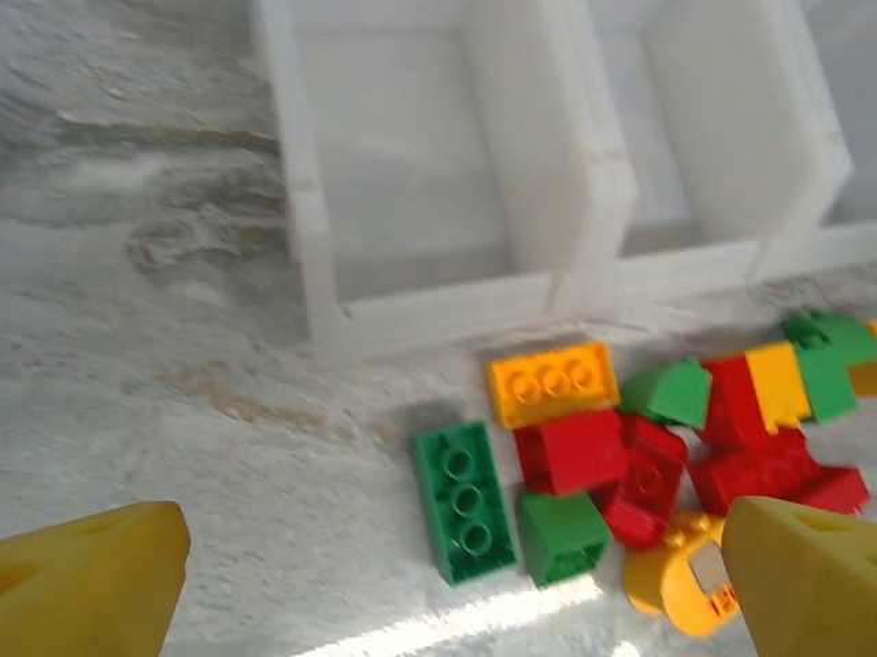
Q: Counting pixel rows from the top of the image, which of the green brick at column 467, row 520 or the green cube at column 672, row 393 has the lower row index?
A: the green cube
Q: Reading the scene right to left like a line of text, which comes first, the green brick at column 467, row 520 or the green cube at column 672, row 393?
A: the green cube
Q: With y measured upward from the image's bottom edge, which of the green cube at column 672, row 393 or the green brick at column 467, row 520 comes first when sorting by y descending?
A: the green cube
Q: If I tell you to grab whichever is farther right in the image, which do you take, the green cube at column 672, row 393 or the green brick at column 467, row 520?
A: the green cube
